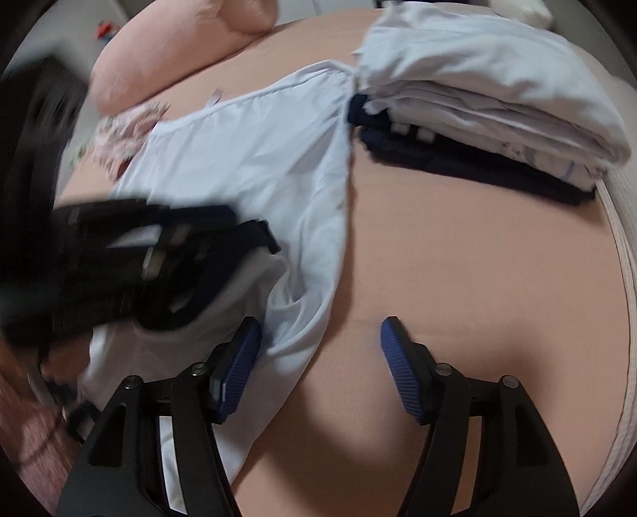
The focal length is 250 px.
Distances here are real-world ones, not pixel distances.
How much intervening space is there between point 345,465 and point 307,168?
0.180 metres

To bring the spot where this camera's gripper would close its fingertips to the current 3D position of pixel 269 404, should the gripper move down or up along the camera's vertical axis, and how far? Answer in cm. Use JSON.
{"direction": "down", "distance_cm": 3.3}

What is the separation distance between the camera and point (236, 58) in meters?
0.442

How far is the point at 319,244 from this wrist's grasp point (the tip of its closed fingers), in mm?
45

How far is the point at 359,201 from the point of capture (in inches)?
5.62

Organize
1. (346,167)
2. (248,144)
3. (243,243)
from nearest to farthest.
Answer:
(243,243), (346,167), (248,144)

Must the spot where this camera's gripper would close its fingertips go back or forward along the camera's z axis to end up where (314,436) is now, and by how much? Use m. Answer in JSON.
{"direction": "back", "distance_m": 0.037}

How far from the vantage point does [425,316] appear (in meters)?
0.104

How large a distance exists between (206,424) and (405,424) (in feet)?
0.271

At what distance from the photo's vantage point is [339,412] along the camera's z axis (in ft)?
0.312

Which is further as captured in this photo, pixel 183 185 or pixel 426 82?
pixel 183 185

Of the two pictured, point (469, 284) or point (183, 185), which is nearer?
point (469, 284)

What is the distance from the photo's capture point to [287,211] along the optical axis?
0.152 metres

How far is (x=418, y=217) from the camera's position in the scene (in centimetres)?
12.8

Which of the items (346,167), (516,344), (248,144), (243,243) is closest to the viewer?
(516,344)

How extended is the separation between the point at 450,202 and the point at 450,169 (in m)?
0.029

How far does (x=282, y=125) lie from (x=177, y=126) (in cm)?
22.2

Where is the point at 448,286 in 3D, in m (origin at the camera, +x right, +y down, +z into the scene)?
(0.066, 0.013, 0.107)

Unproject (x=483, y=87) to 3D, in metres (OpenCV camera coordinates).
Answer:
(0.090, -0.092, 0.083)

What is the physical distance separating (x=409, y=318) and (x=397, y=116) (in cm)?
12.8

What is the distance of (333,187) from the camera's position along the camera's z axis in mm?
148

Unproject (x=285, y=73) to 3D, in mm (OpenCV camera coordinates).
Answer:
(-42, -269, 279)

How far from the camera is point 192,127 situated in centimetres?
27.0

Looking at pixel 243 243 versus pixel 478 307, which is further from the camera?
pixel 243 243

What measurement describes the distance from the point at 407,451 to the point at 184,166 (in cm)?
29.5

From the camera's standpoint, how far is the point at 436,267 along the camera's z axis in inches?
4.45

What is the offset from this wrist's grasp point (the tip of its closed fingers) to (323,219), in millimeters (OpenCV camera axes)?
(4, -59, 10)
